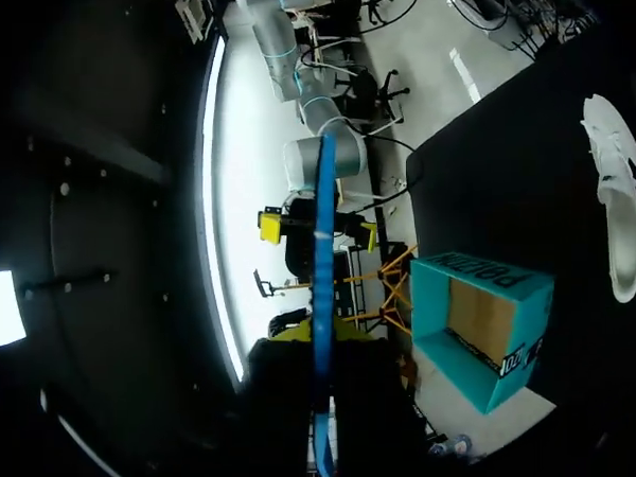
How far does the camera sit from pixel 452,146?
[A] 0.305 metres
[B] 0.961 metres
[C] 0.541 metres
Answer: [C] 0.541 metres
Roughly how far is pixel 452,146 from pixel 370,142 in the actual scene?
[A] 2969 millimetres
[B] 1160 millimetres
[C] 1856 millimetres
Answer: [A] 2969 millimetres
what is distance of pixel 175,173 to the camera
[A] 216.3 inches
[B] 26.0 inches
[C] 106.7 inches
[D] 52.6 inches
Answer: [C] 106.7 inches
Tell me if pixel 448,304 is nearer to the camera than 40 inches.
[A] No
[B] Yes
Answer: [B] Yes
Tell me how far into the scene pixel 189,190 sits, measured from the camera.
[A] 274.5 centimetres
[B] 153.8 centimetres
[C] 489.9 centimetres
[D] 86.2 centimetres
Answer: [A] 274.5 centimetres
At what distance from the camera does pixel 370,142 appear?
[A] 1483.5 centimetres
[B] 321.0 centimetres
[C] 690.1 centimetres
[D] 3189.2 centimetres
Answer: [B] 321.0 centimetres
